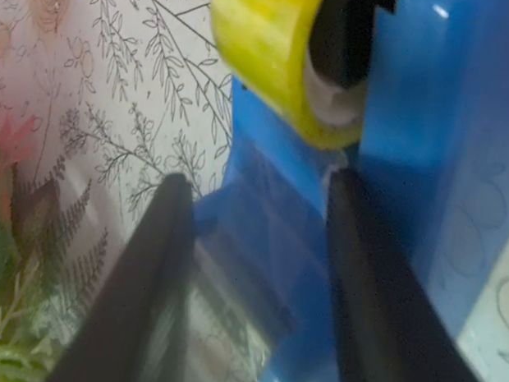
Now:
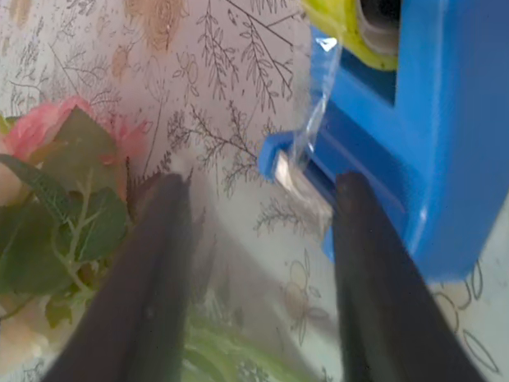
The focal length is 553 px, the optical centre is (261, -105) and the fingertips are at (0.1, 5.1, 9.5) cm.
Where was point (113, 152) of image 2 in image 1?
out of view
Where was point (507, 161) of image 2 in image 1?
[499, 229]
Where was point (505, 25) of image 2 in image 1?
out of view
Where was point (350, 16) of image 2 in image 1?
[296, 83]
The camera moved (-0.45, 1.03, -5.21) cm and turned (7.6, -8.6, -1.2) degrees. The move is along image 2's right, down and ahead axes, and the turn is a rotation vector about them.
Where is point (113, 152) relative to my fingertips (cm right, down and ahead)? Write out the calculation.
In image 1: out of view, so can't triangulate
Estimated depth ≈ 29.2 cm
Right of the camera ≈ -7.8 cm
Down from the camera ≈ 12.7 cm
Offset = (right, down, depth) − fingertips = (-7.8, 12.7, 29.2) − (0.1, 5.1, 9.5) = (-7.9, 7.6, 19.7) cm
Would the fingertips close on that exact spot? no
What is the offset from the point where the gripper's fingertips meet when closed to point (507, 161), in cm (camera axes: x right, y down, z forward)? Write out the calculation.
In image 1: (499, 229)
Lens distortion: small
Corrected for the turn = (499, 229) rotated by (-7.6, 8.6, 1.2) degrees = (628, 382)
Disparity in y = 382 − 161 = 221 px
Pixels from centre = 382 − (-105) = 487 px
Depth = (focal length × move down − pixels from centre × move ahead) / disparity = (553 × 1.03 − 487 × (-5.21)) / 221 = (569.59 − (-2537.27)) / 221 = 3106.86 / 221 = 14.1 cm
Right of the camera ≈ 6.3 cm
Down from the camera ≈ 6.3 cm
Offset = (right, down, depth) − fingertips = (6.3, 6.3, 14.1) − (0.1, 5.1, 9.5) = (6.2, 1.2, 4.6) cm
Would the fingertips close on that exact spot? no
